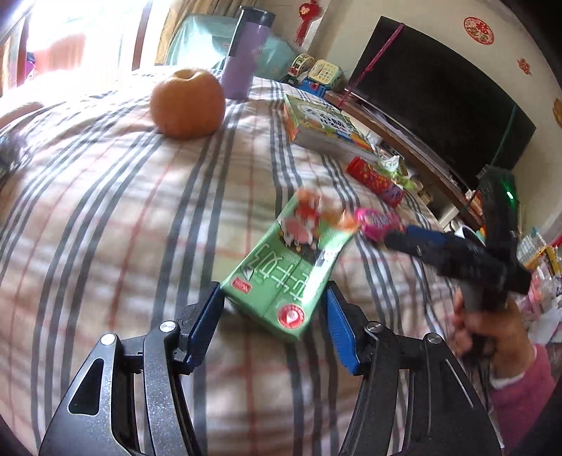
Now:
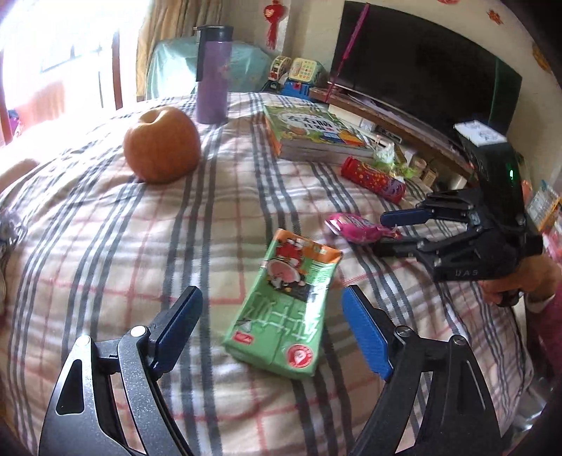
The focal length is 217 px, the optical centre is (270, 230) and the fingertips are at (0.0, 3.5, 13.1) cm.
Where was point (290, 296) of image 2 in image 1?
[298, 255]
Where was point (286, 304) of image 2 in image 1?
[292, 262]
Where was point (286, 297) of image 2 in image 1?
[294, 256]
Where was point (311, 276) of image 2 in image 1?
[324, 241]
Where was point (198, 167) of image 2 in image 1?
[217, 133]
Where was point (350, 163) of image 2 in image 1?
[357, 162]
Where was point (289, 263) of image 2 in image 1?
[304, 225]
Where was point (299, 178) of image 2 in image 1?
[309, 163]
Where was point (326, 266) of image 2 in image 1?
[340, 234]
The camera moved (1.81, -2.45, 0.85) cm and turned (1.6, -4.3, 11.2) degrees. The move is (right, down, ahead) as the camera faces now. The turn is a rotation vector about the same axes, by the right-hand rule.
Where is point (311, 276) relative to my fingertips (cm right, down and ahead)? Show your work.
Match in image 1: (324, 241)
Lens distortion: small
Corrected for the turn = (324, 241) rotated by (-1.6, 4.3, -11.2) degrees = (343, 235)
Parallax in y = 235 − 276 = -41 px
Pixels from centre = 235 − 230 = 5 px
Depth = (focal length × move down − pixels from centre × move ahead) ÷ parallax = (217 × (-2.45) − 5 × 0.85) ÷ (-41) = (-531.65 − 4.25) ÷ (-41) = -535.9 ÷ (-41) = 13.1 cm
Right of the camera = (x − centre x) × depth ÷ focal length = (311 − 270) × 13.1 ÷ 217 = 2.5 cm
Down from the camera = (y − centre y) × depth ÷ focal length = (276 − 230) × 13.1 ÷ 217 = 2.8 cm
From the fingertips = (right, down, depth) − fingertips = (2.5, 2.8, 13.1) − (0.0, 3.5, 13.1) = (2.5, -0.7, 0.0) cm
Is that point where the fingertips would close? maybe
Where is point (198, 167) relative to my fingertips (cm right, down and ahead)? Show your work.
Match in image 1: (217, 133)
Lens distortion: too large to triangulate
Estimated depth ≈ 24.3 cm
Right of the camera ≈ -8.7 cm
Down from the camera ≈ -7.6 cm
From the fingertips = (right, down, depth) − fingertips = (-8.7, -7.6, 24.3) − (0.0, 3.5, 13.1) = (-8.7, -11.1, 11.2) cm
Is that point where the fingertips would close? no
